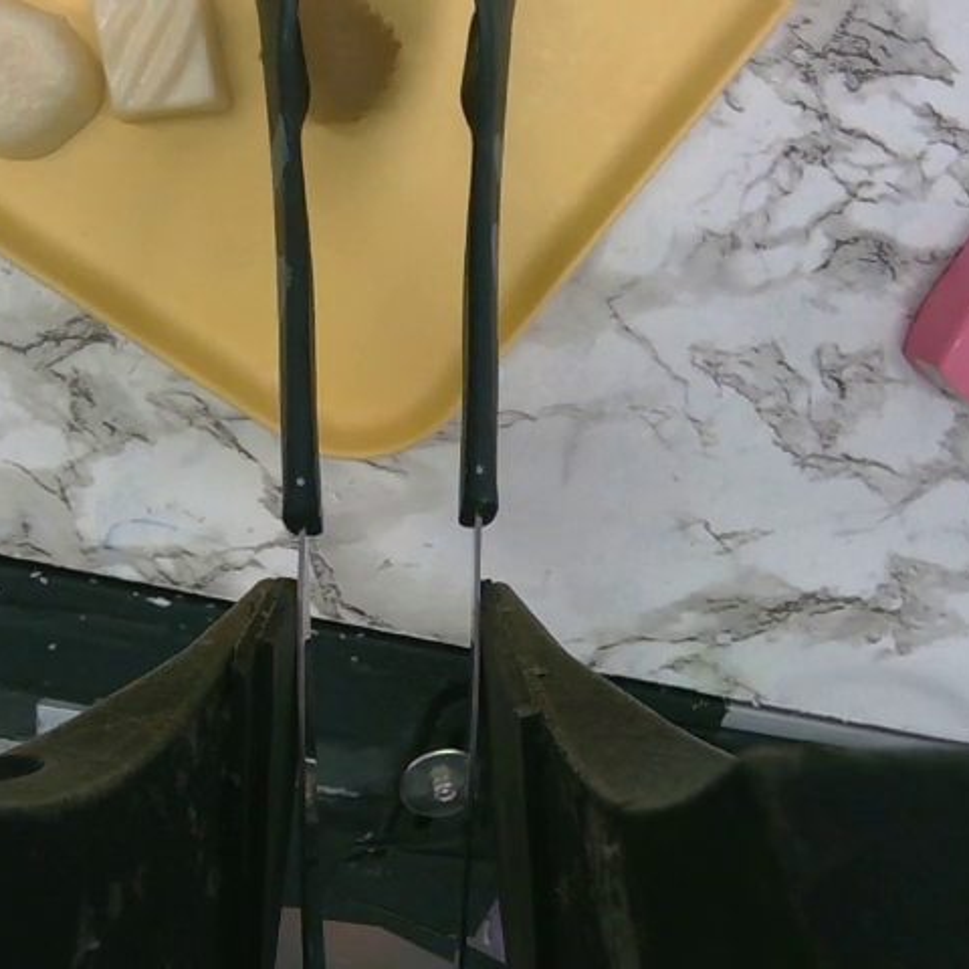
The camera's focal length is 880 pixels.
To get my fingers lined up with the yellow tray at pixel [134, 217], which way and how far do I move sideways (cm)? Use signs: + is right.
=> -6.6
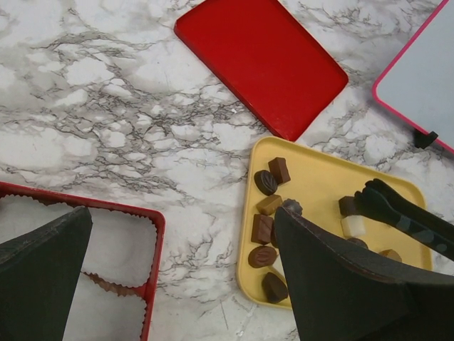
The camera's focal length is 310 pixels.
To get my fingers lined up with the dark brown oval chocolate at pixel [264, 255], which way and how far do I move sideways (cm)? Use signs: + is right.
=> +8.9
